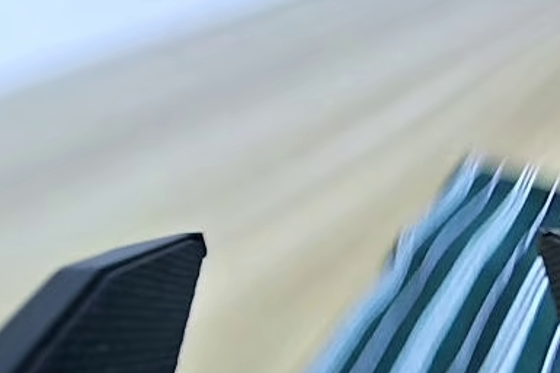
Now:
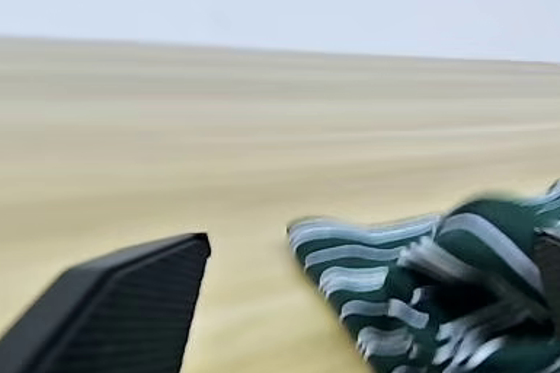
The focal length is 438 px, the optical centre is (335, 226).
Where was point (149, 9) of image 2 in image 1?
out of view
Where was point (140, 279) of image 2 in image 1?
on the gripper
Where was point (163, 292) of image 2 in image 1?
on the gripper
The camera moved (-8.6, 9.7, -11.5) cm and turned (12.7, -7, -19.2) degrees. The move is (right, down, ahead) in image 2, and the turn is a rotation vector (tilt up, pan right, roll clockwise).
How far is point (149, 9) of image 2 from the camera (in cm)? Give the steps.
Same point in image 1: out of view, so can't triangulate
Depth ~ 51.8 cm
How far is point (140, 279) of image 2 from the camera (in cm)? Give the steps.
Same point in image 1: it moves with the camera, so can't triangulate
Depth ~ 7.0 cm
